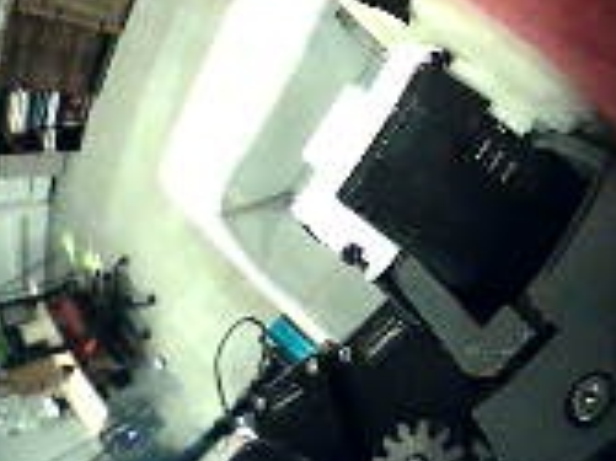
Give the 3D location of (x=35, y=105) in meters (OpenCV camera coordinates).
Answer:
(-1.947, -0.792, 1.232)

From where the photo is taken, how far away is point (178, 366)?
198.2cm

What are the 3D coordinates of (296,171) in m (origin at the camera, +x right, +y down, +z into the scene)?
(-0.012, -0.071, 0.335)

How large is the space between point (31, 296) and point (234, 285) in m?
1.409

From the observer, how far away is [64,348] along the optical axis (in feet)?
4.107

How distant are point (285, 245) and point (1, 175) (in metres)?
2.871

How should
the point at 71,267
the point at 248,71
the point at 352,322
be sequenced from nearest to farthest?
1. the point at 352,322
2. the point at 248,71
3. the point at 71,267

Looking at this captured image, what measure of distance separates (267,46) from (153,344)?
2.434 m

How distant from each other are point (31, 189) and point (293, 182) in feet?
10.777

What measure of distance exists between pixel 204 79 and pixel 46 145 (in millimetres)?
2409

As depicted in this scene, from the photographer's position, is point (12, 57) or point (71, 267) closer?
point (12, 57)

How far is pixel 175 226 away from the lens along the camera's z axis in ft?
5.220

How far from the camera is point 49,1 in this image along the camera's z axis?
77.9 centimetres

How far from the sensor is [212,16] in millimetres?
1093

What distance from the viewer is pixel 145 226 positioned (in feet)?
5.606

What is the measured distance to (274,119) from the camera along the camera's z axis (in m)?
0.215

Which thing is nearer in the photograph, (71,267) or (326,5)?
(326,5)

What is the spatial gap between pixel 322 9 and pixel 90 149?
248.1cm

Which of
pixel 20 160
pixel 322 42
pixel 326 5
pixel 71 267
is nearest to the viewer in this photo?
pixel 326 5

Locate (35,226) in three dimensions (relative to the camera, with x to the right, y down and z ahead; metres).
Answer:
(-3.111, 0.180, 2.302)

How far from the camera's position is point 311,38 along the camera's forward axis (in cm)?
17.5

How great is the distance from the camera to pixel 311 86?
22.5cm
